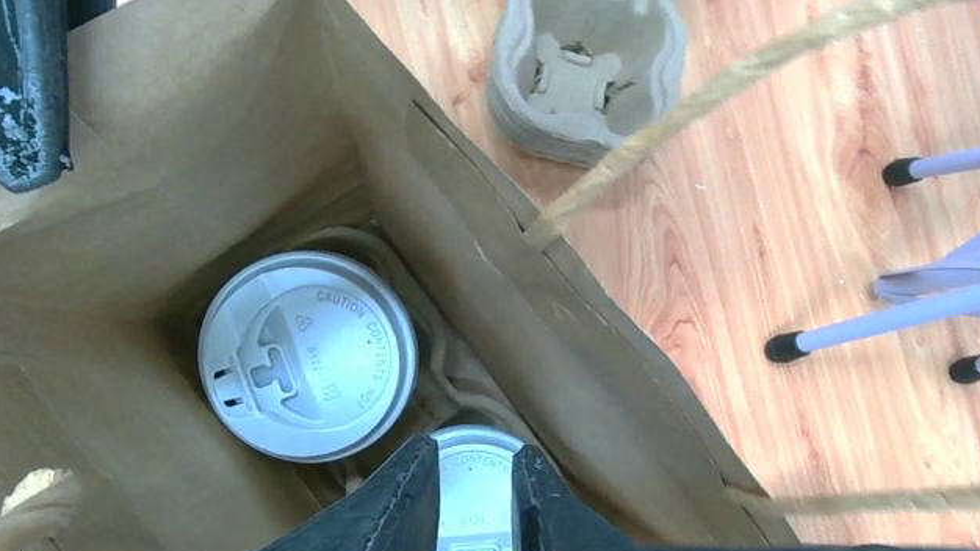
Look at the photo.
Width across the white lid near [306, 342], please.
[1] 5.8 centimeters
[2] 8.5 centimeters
[2] 8.5 centimeters
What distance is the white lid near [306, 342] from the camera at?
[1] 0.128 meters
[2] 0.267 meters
[2] 0.267 meters
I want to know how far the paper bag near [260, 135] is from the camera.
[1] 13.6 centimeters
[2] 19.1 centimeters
[2] 19.1 centimeters
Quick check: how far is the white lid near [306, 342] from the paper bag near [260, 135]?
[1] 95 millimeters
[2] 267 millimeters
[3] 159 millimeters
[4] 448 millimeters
[1] 95 millimeters
